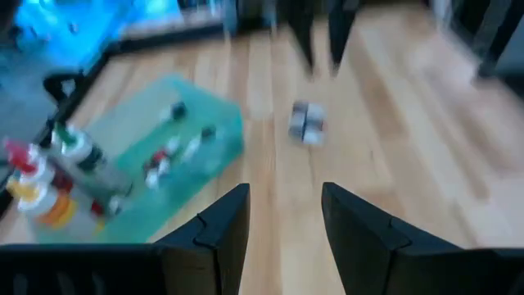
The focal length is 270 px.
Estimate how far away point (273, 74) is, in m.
0.490
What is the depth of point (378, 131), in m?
0.357
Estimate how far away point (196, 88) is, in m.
0.388
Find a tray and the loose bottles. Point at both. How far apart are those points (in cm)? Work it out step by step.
Tray: pixel (123, 130), depth ~ 41.3 cm
Loose bottles: pixel (307, 123), depth ~ 37.1 cm
Offset in the image plane ~ 28.1 cm
Depth offset = 41.3 - 37.1 = 4.2 cm
Total distance = sqrt(offset in the image plane**2 + depth offset**2) = sqrt(28.1**2 + 4.2**2) = 28.4 cm
